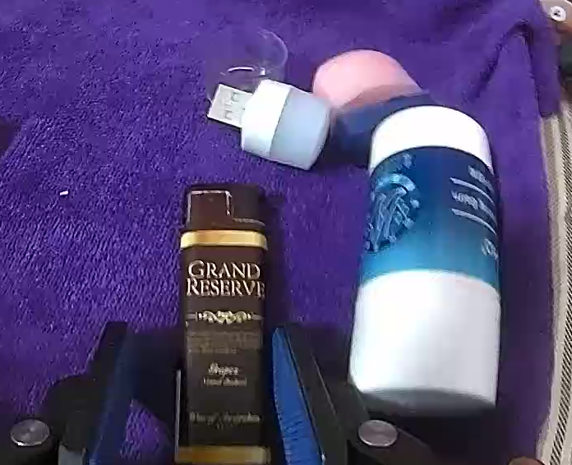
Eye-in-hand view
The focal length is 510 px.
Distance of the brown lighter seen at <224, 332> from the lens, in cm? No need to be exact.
Roughly 12 cm from the viewpoint.
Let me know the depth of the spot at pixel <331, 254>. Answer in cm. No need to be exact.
14 cm or so.
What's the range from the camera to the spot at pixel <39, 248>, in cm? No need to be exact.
Roughly 13 cm.
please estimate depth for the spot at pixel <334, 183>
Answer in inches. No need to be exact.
Roughly 6 in.
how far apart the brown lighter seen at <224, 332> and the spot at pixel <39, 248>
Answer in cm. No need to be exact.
I'd say 6 cm.
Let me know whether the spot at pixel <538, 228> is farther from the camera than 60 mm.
Yep
